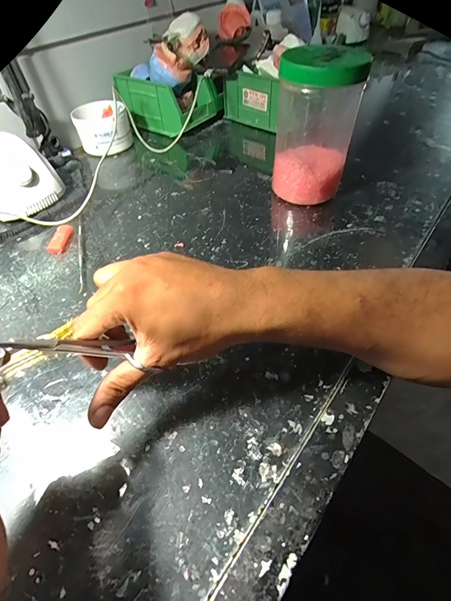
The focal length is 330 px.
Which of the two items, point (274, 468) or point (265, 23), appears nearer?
point (274, 468)

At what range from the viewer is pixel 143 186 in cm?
50.1

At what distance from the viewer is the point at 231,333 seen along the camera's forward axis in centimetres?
21.4

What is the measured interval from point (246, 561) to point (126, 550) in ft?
0.248

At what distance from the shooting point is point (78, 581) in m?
0.195

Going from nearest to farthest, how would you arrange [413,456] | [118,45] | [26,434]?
[26,434]
[118,45]
[413,456]

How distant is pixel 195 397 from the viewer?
270 millimetres

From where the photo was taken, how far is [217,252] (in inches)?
15.36

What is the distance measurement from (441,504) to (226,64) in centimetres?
88.1

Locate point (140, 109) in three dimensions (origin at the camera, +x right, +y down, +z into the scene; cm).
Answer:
(-16.4, -36.8, 62.7)

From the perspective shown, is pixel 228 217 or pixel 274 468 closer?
pixel 274 468

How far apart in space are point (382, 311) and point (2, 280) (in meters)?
0.399

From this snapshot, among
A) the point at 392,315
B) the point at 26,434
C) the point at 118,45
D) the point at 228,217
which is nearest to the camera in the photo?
the point at 392,315

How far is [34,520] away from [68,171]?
515mm

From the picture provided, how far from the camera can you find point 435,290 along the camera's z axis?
0.237 metres

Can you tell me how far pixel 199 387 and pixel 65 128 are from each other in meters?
0.574

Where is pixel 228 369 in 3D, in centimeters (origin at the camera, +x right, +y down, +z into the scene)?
(0.2, 6.1, 28.4)

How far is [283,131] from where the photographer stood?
1.301 ft

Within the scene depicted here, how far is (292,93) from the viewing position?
1.164ft

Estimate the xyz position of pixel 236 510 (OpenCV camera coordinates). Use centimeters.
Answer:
(0.7, 14.0, 21.7)

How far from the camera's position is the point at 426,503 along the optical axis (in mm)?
446

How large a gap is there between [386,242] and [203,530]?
34.4 centimetres

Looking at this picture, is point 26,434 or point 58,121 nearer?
point 26,434
